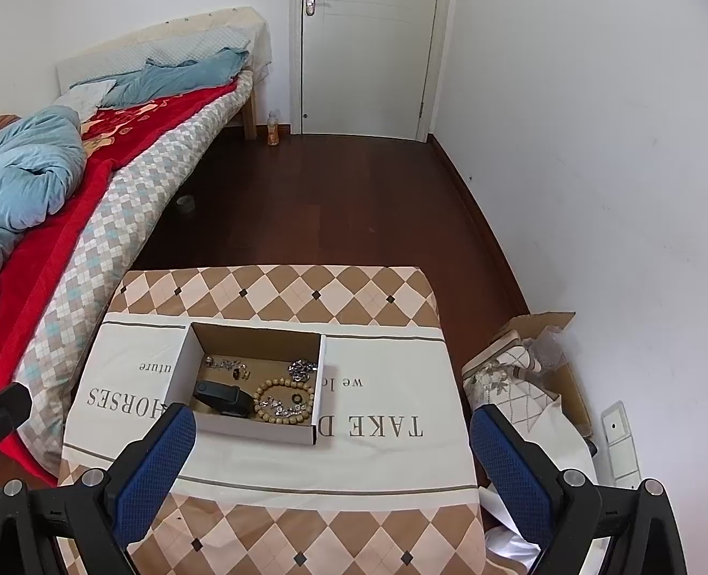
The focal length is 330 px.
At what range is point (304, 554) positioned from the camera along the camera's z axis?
0.275 metres

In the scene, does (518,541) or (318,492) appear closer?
(318,492)

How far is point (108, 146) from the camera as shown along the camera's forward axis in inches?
35.40

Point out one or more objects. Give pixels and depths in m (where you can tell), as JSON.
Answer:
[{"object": "white door", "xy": [366, 36], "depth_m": 1.599}, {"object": "open cardboard box", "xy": [248, 430], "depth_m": 0.336}, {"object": "wooden bead bracelet", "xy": [280, 403]}, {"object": "black case", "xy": [222, 397], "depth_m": 0.347}, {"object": "bottle", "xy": [273, 131], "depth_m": 1.921}, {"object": "cloth-covered table", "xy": [334, 526], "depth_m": 0.302}]

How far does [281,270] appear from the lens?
0.563m

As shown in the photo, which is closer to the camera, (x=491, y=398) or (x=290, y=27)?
(x=491, y=398)

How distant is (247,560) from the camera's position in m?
0.259

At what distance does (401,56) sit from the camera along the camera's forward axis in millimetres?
1699

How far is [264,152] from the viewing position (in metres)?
1.876

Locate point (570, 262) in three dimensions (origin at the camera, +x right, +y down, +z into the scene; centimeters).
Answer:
(64.8, -8.6, 83.8)

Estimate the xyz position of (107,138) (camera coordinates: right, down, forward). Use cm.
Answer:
(-99.7, -64.5, 98.7)

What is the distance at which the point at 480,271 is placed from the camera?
1.307 m

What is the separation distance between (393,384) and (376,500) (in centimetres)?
16.0

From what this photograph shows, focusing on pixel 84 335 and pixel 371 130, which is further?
pixel 371 130

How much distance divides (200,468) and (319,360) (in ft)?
0.663

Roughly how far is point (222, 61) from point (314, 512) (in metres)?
1.981

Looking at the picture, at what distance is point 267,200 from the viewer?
150.2cm

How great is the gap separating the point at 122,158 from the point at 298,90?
1.433 meters
